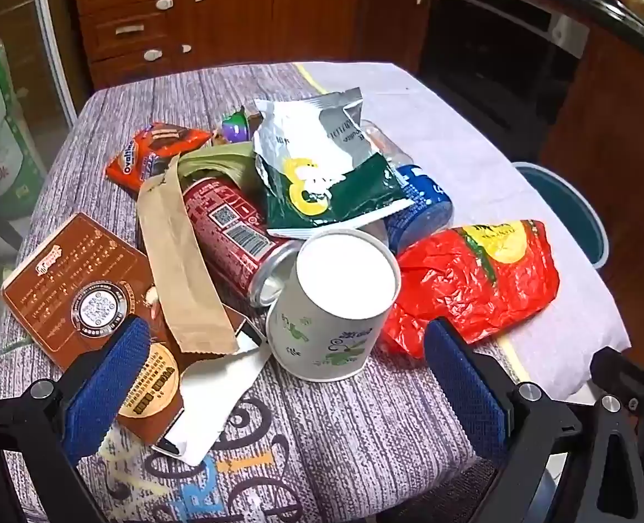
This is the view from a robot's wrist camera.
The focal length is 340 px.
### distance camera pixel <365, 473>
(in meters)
roughly 0.177 m

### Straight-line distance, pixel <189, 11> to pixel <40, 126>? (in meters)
roughly 0.756 m

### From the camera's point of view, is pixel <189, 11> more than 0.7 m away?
yes

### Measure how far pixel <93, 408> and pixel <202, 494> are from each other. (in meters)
roughly 0.134 m

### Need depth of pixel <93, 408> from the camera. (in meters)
roughly 0.066 m

